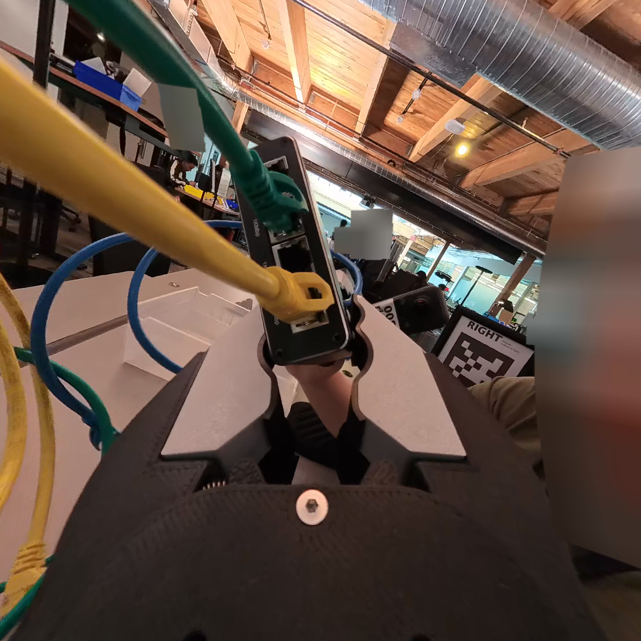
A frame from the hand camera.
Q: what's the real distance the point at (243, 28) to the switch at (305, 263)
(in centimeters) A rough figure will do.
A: 660 centimeters
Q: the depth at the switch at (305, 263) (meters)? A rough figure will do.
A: 0.09 meters
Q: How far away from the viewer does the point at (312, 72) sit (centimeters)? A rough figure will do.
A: 482 centimeters
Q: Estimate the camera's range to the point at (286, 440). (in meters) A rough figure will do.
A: 0.44 meters
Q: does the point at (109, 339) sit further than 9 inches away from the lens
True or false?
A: true
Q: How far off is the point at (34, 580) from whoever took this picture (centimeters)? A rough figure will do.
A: 12 centimeters
